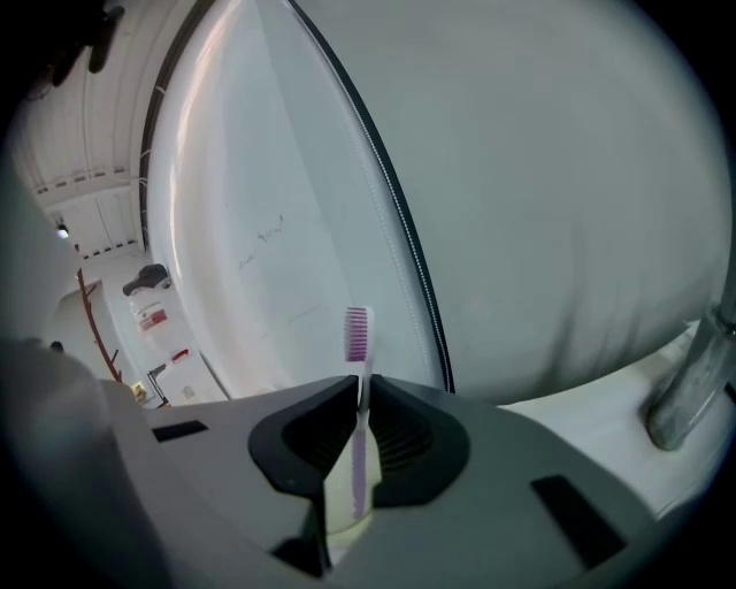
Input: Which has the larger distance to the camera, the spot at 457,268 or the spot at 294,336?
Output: The spot at 457,268 is the more distant one.
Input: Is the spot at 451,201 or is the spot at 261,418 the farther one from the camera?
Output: That would be the spot at 451,201.
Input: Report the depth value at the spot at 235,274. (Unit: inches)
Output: Somewhere near 8.2 inches.
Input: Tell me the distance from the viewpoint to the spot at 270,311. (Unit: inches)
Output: It's about 7.6 inches away.
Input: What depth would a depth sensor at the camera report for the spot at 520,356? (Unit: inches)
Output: Estimated at 8.7 inches.
